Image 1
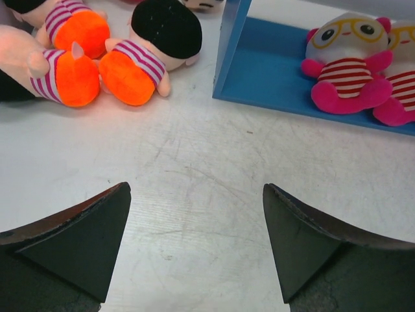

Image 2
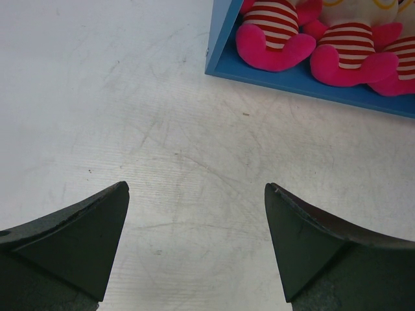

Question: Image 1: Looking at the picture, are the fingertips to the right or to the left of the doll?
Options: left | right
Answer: left

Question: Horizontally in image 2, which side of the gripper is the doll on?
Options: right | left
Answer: right

